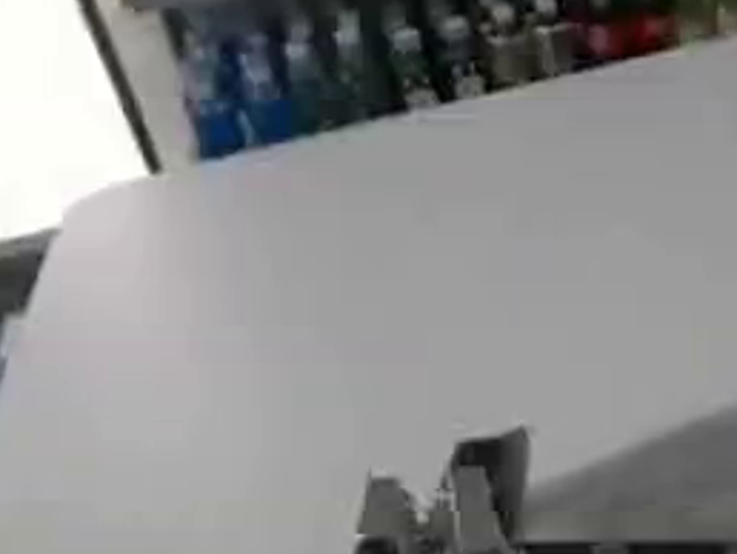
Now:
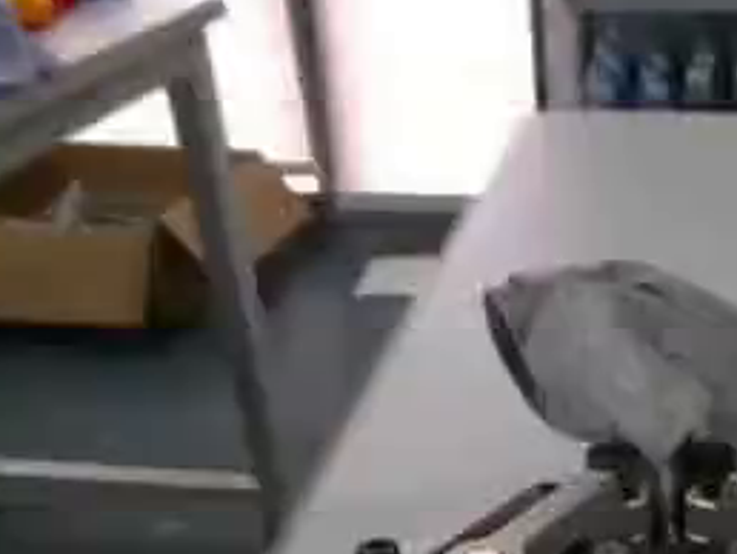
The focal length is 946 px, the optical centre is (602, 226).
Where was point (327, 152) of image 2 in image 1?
out of view
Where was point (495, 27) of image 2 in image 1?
[68, 32]
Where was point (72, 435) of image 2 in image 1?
out of view
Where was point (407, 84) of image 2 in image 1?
out of view
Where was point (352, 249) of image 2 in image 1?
out of view
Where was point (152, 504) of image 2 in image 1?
out of view
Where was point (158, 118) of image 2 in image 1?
out of view
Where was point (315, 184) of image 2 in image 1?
out of view
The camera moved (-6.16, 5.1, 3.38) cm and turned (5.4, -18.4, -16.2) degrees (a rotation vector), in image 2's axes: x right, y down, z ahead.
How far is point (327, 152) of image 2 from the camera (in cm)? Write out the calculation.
Same point in image 1: out of view, so can't triangulate
Depth: about 213.9 cm
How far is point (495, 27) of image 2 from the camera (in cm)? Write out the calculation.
Same point in image 1: (68, 32)
Lens distortion: small
With the camera's turn undone = (68, 32) rotated by (-5.4, 18.4, 16.2) degrees = (472, 54)
Shift in y = 54 - 27 = 27 px
Pixels from centre = 54 - 226 = -172 px
Depth = (focal length * move down - pixels from centre * move ahead) / shift = (946 * 5.1 - (-172) * 3.38) / 27 = (4824.6 - (-581.36)) / 27 = 5405.96 / 27 = 200.2 cm
